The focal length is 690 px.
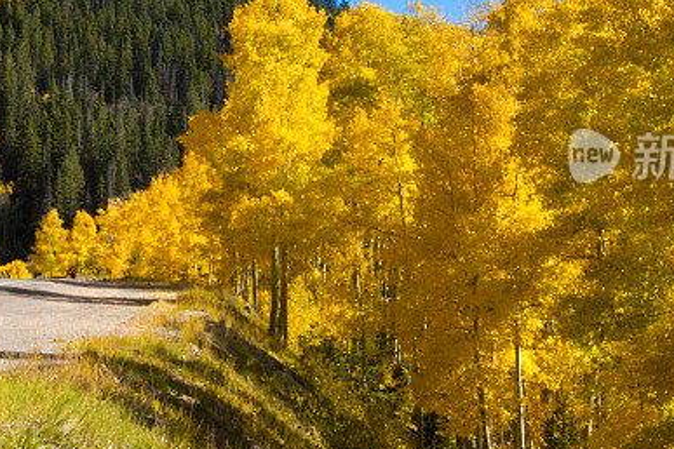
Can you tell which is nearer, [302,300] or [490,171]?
[490,171]

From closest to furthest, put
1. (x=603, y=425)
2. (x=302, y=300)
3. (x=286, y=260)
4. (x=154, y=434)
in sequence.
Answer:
(x=154, y=434) < (x=603, y=425) < (x=286, y=260) < (x=302, y=300)

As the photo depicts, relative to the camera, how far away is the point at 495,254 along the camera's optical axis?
15067 mm

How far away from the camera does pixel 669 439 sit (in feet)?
37.1

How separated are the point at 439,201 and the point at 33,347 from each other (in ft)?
31.9

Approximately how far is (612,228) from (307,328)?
2097cm

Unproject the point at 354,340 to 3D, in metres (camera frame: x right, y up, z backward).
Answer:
(0.57, -4.62, -29.10)

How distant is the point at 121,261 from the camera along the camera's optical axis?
68630 millimetres

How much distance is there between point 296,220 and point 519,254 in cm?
782

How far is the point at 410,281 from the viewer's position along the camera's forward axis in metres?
17.2

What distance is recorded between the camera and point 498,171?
16.0 meters

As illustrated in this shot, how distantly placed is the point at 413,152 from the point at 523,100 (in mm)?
2820

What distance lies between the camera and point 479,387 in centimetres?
1622

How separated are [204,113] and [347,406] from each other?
39.8 ft

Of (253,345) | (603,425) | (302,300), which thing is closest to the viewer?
(603,425)

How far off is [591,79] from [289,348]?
16.1m

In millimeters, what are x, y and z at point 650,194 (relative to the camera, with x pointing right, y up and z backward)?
(4583, 502, -10904)

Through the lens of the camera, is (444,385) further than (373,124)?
No

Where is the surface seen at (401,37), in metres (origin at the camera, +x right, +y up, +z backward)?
(2.55, 7.70, -28.22)

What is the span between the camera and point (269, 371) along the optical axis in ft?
61.8

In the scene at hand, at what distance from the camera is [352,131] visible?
23.1 meters

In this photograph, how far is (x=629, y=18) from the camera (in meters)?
11.5

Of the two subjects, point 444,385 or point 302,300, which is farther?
point 302,300
